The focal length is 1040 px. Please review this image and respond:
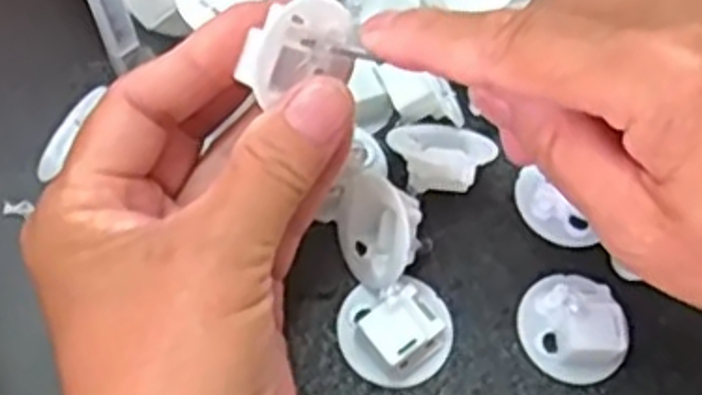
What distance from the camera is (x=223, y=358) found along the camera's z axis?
0.234 meters

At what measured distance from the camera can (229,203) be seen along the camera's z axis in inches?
9.80

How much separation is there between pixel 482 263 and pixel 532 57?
0.099m

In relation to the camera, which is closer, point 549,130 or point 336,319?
point 549,130

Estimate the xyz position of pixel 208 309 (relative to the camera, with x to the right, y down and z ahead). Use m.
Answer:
(-0.032, 0.025, 0.234)

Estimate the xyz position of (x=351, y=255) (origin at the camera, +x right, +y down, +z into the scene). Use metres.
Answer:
(0.000, 0.017, 0.313)

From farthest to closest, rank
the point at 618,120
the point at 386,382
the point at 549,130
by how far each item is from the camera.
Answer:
the point at 386,382 > the point at 549,130 > the point at 618,120

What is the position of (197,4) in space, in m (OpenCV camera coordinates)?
(-0.045, -0.057, 0.308)

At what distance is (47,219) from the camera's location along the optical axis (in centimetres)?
25.8

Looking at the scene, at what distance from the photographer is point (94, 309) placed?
0.241 m

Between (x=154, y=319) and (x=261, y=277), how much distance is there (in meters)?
0.027

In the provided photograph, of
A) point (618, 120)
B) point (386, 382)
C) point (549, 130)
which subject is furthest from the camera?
point (386, 382)

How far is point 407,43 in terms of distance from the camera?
10.05 inches

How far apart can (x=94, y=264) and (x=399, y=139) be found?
110 mm

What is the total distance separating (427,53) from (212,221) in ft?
0.215

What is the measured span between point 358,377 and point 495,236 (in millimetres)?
62

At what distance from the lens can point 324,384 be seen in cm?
29.8

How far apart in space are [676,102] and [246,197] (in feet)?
0.329

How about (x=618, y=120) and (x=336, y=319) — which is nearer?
(x=618, y=120)

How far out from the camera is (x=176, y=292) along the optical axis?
23.7 centimetres

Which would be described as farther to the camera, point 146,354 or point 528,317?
point 528,317

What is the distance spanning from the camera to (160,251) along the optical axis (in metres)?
0.243

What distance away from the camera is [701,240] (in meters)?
0.227
